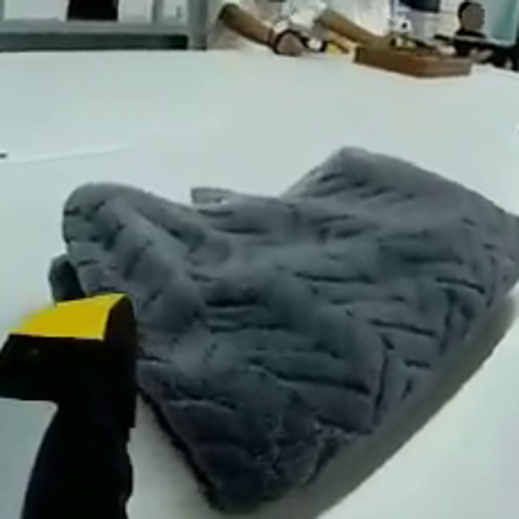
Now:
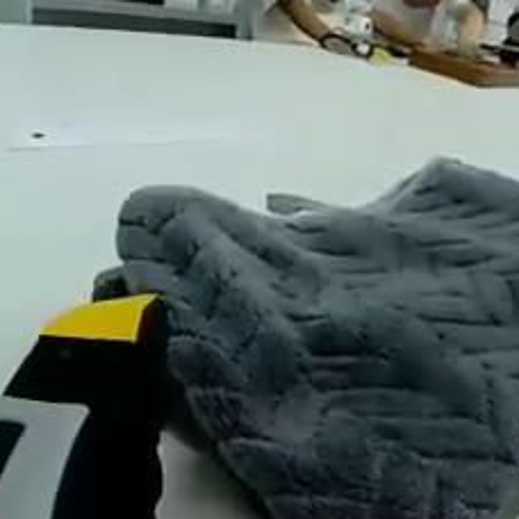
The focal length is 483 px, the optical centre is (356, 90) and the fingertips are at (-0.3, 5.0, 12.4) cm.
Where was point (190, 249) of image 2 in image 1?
[113, 228]
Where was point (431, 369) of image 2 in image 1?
[300, 315]
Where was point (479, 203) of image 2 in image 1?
[376, 185]
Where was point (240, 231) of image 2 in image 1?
[154, 214]
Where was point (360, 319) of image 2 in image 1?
[249, 278]
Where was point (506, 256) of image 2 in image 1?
[387, 226]
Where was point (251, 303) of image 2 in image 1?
[160, 268]
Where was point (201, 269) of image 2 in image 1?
[122, 243]
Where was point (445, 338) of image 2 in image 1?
[318, 291]
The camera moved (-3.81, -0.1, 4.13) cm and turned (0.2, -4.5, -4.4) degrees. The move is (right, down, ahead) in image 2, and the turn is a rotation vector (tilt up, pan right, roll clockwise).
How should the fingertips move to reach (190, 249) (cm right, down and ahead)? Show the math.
In image 1: (113, 228)
Lens distortion: too large to triangulate
Depth ≈ 15.0 cm
Right of the camera ≈ -5.6 cm
Down from the camera ≈ 5.4 cm
From the fingertips = (right, down, depth) − fingertips = (-5.6, 5.4, 15.0) − (-0.3, 5.0, 12.4) = (-5.3, 0.4, 2.6) cm
Between the fingers? no
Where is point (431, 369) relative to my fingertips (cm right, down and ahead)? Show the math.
In image 1: (300, 315)
Lens distortion: too large to triangulate
Depth ≈ 13.1 cm
Right of the camera ≈ 2.3 cm
Down from the camera ≈ 8.7 cm
From the fingertips = (right, down, depth) − fingertips = (2.3, 8.7, 13.1) − (-0.3, 5.0, 12.4) = (2.6, 3.7, 0.7) cm
Between the fingers? no
